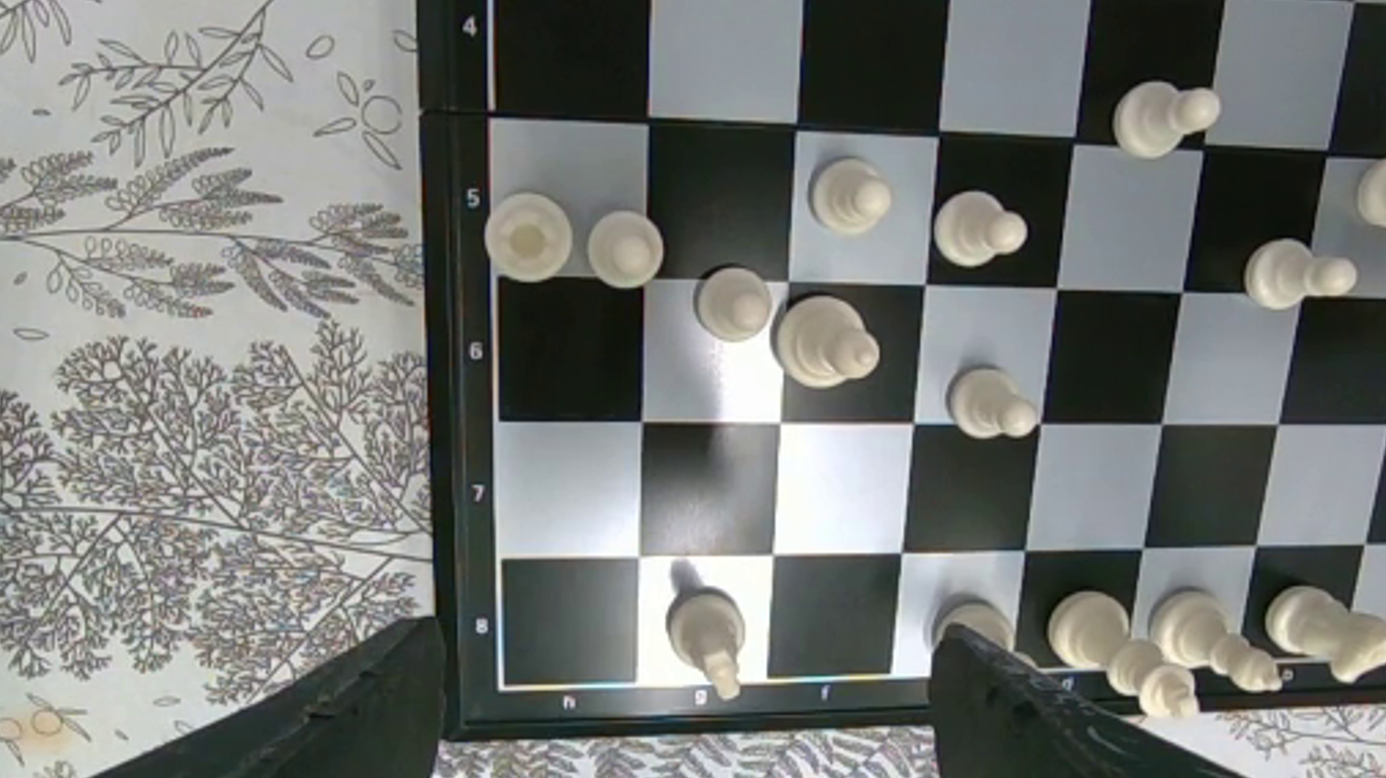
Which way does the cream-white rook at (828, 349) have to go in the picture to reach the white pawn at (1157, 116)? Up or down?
Up
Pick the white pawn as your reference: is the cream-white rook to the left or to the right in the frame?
Left
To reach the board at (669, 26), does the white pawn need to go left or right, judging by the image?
Left
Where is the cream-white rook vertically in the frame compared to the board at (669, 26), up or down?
Down
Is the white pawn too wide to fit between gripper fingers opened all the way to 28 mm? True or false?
False
